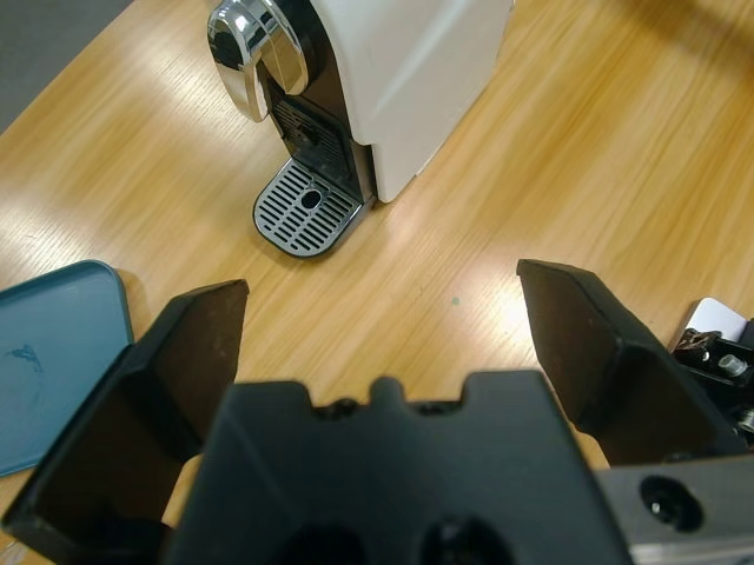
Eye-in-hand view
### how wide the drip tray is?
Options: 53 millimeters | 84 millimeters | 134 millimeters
84 millimeters

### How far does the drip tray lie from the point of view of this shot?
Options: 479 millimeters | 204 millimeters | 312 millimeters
312 millimeters

